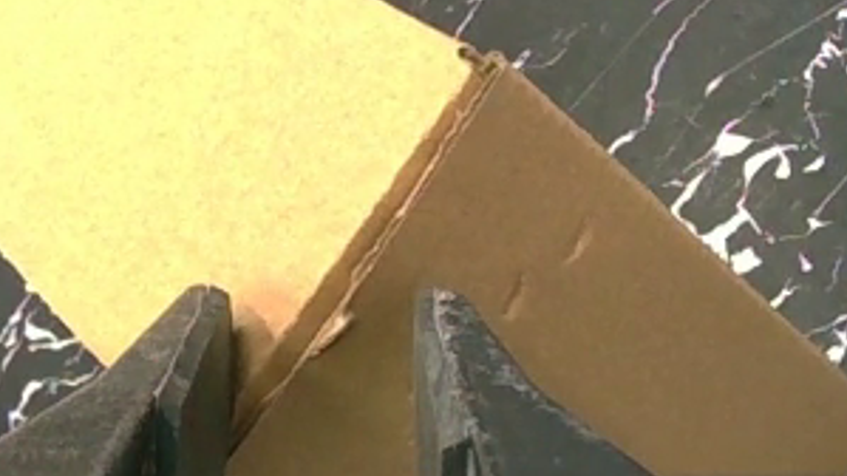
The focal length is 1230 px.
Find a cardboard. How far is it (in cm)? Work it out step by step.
Position in the image: (188, 123)
Opposite edges: (103, 356), (402, 16)
Size in pixels = √((402 - 103)² + (356 - 16)²) = 453 px
True size ≈ 5.9 cm
Distance from the camera = focal length × true size / size in pixels = 1230 × 5.9 / 453 = 16.0 cm
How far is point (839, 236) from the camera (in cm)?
30.2
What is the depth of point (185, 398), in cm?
11.2
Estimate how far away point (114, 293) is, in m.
0.164
